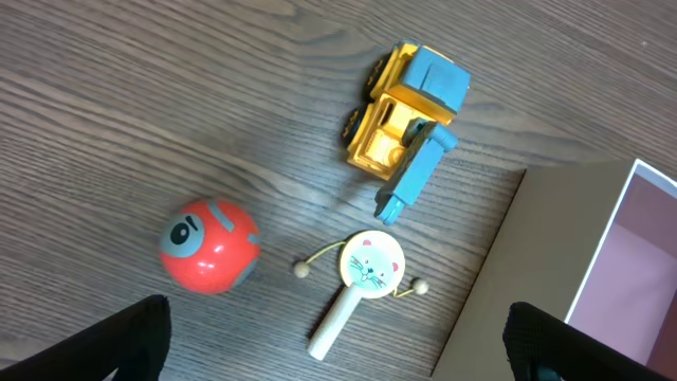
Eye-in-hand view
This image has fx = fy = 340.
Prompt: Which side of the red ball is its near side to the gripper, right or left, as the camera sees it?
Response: Right.

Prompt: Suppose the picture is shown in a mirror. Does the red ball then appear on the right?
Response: Yes.

